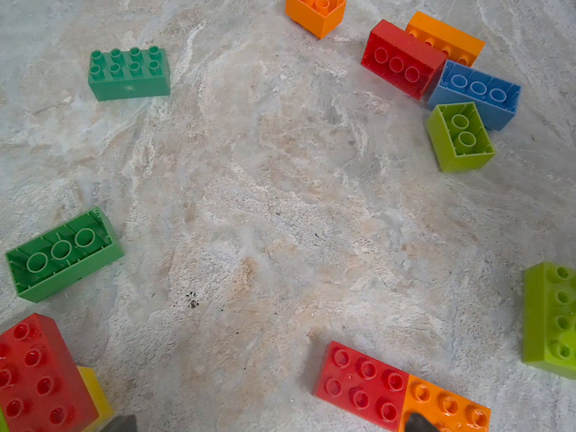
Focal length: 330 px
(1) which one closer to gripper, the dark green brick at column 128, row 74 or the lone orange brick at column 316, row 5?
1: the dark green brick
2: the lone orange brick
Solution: 1
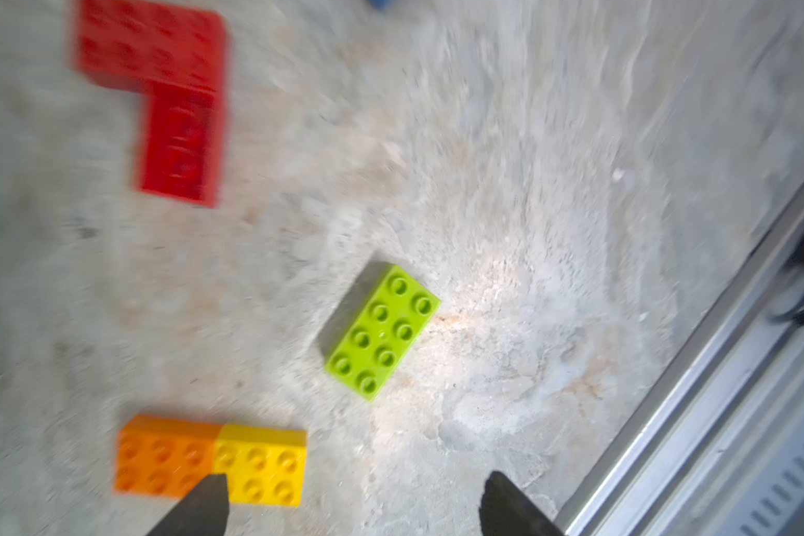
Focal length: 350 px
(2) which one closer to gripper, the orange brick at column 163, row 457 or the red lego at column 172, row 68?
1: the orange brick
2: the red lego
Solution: 1
